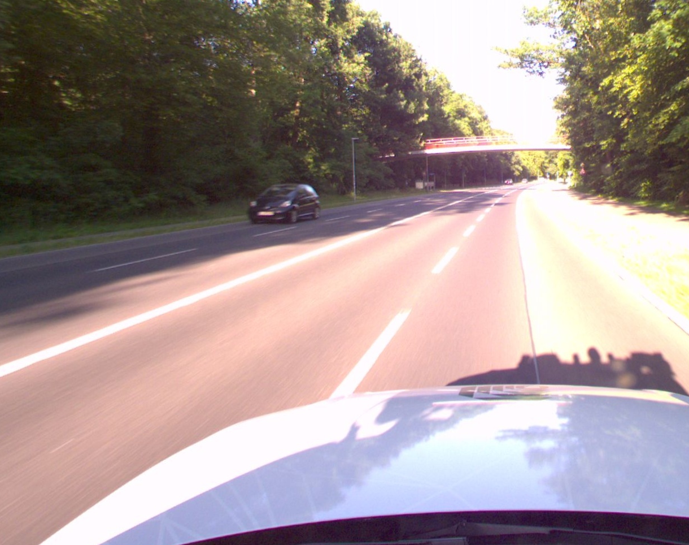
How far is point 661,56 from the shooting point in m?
16.2

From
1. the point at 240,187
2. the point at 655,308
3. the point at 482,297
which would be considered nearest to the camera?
the point at 655,308

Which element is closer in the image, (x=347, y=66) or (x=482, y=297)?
(x=482, y=297)

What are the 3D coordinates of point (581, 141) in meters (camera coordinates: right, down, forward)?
(18.96, -10.09, 40.33)

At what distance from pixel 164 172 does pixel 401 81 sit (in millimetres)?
42468

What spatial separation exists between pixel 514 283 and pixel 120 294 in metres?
5.34

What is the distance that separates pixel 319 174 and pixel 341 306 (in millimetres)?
43166

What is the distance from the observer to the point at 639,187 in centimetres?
2908

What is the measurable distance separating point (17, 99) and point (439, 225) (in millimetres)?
28514

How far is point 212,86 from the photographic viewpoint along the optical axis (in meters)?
26.7

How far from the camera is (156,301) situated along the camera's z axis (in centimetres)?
800

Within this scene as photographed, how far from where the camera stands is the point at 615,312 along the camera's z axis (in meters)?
5.80

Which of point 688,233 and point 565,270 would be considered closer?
point 565,270

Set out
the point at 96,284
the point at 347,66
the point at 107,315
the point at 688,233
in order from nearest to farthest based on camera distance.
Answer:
the point at 107,315 → the point at 96,284 → the point at 688,233 → the point at 347,66

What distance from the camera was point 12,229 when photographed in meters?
20.5

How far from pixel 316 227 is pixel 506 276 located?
10470 mm

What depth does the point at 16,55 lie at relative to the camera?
52.1 feet

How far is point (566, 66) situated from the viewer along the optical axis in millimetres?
33520

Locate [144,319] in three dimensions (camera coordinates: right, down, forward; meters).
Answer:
(-2.02, 0.44, 6.92)

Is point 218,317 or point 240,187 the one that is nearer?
point 218,317

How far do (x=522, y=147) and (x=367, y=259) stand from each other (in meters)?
63.1

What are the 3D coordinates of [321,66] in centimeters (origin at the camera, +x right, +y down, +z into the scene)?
(-196, -1766, 4823)

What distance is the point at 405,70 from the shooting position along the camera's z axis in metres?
60.5
